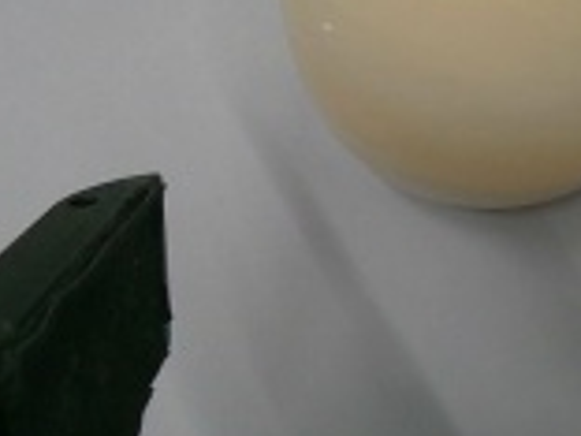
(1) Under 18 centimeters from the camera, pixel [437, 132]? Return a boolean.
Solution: true
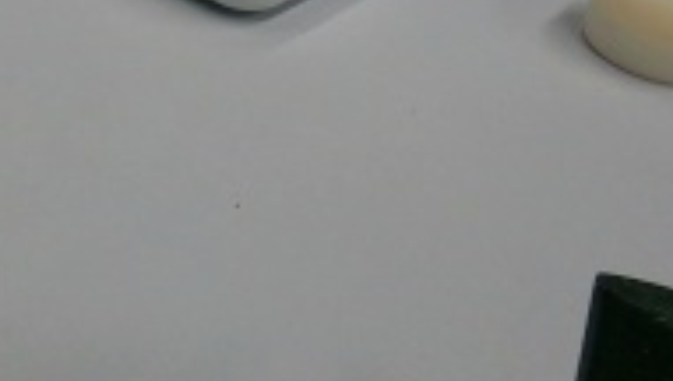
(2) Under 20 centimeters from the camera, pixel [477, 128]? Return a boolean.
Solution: false
